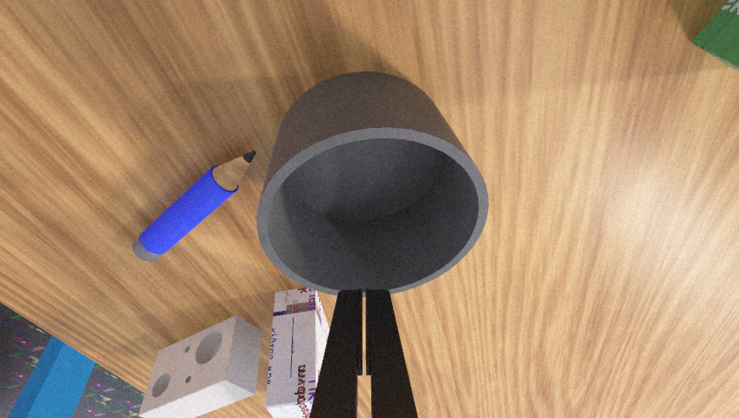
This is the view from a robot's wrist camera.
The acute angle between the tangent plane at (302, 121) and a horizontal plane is 86 degrees.
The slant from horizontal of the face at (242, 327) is 90 degrees.
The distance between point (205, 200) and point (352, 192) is 69mm.
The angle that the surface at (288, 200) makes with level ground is 86 degrees.
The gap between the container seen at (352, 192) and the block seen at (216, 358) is 107mm.
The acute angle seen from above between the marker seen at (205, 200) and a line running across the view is 40 degrees.
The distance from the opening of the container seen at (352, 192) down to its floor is 45mm.
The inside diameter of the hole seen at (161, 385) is 15mm.
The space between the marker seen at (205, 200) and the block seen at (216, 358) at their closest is 75mm.
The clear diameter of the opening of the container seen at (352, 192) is 81mm.
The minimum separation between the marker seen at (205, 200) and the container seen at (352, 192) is 7mm.
